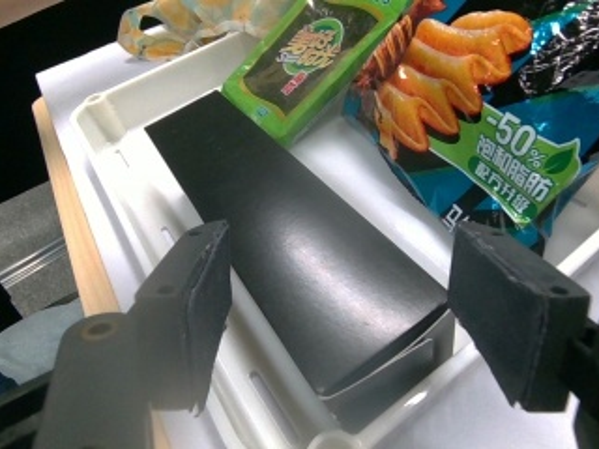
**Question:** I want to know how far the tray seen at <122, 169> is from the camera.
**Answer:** About 305 mm

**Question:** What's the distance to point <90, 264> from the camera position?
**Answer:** About 261 mm

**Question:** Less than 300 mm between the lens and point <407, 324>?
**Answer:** Yes

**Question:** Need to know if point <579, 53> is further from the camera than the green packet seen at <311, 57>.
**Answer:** No

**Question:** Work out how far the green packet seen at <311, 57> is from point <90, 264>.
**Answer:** About 203 mm

